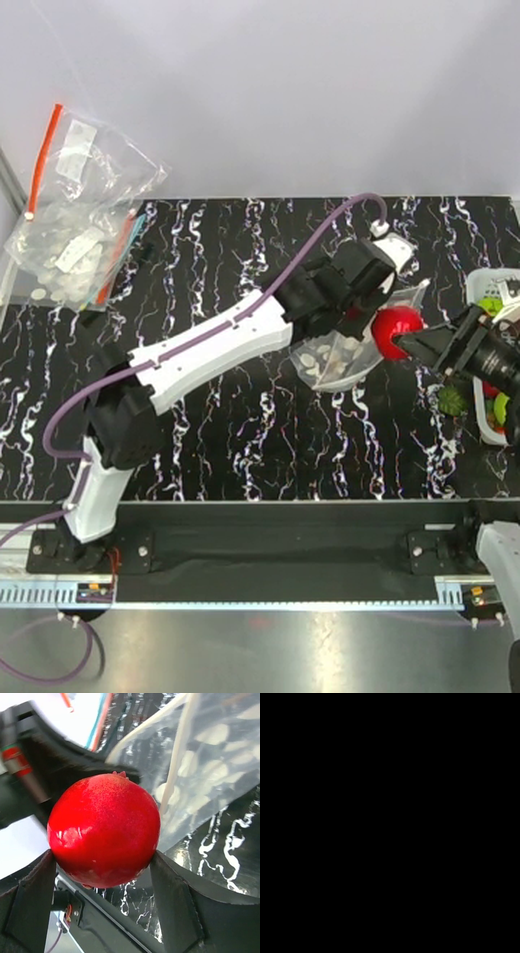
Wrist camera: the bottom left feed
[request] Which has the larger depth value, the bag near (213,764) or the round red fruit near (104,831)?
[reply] bag
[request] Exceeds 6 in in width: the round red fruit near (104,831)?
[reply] no
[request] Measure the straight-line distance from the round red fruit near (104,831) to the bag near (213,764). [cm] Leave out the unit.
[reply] 31.8
